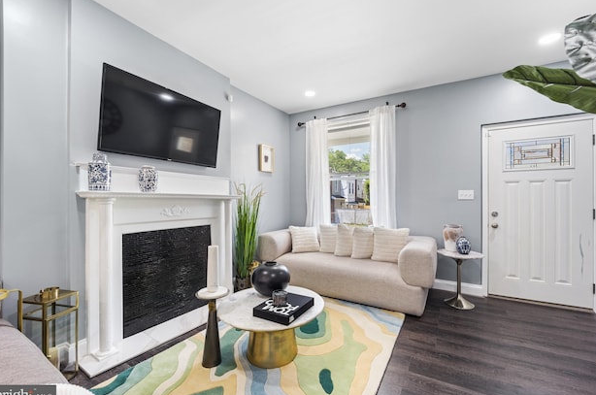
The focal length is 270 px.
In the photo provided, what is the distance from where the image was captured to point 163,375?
5.49ft

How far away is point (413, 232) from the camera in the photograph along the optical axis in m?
3.44

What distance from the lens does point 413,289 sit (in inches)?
98.9

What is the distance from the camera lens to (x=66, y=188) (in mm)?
1817

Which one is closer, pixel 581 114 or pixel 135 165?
pixel 135 165

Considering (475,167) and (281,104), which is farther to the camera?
(281,104)

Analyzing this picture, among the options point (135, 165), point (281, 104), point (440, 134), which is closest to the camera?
point (135, 165)

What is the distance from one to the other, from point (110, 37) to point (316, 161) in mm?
2698

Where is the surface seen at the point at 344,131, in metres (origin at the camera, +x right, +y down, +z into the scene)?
(0.70, -0.99, 4.02)

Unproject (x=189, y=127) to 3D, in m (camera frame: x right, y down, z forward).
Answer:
(-1.06, -0.68, 2.62)

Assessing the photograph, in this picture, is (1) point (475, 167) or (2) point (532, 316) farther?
(1) point (475, 167)

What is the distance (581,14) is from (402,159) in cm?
191

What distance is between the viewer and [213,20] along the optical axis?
2167 millimetres

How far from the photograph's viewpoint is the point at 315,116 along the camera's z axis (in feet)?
13.7

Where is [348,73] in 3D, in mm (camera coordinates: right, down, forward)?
(580, -1407, 3030)

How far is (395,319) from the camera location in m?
2.46

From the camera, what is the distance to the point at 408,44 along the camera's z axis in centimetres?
247

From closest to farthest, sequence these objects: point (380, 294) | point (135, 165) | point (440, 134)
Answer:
point (135, 165), point (380, 294), point (440, 134)

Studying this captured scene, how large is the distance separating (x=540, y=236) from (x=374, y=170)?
6.30ft

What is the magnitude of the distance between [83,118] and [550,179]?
4.30m

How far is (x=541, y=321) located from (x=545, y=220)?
1.06m

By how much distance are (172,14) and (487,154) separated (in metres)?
3.46

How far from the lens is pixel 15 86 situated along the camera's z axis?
1.64 metres
